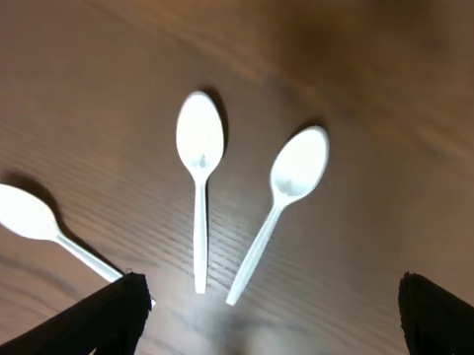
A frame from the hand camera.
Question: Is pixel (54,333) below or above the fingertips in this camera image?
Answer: Pixel (54,333) appears below the fingertips in the camera image.

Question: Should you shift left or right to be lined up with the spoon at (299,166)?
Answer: Right, as far as I can tell.

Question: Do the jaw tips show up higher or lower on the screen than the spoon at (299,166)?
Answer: The jaw tips are lower in the photo.

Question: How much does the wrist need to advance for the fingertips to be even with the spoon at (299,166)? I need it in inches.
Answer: Approx. 6.3 inches.

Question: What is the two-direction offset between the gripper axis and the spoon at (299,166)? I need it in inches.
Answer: It's 0.9 inches to the right and 1.2 inches down.

